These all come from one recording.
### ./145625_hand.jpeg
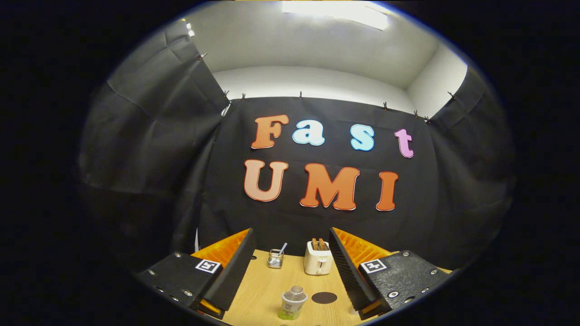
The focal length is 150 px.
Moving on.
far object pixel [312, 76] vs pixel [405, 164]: Pixel [312, 76].
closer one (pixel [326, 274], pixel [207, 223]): Pixel [326, 274].
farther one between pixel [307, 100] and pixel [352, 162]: Pixel [307, 100].
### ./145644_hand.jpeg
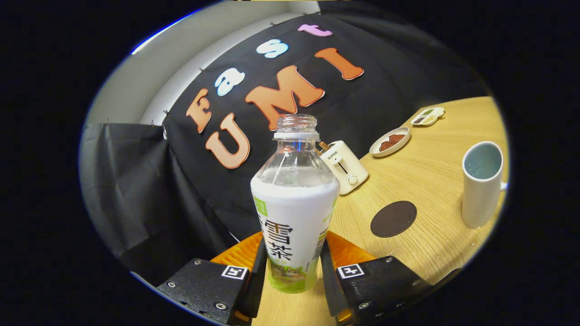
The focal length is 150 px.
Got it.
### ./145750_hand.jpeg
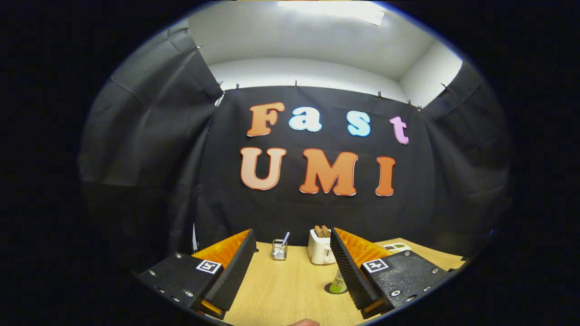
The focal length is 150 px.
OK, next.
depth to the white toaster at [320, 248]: 53.0 cm.
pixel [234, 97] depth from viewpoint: 109.8 cm.
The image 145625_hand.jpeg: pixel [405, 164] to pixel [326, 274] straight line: 99.0 cm.
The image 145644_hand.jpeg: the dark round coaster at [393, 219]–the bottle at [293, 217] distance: 20.1 cm.
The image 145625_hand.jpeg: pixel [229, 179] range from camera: 95.8 cm.
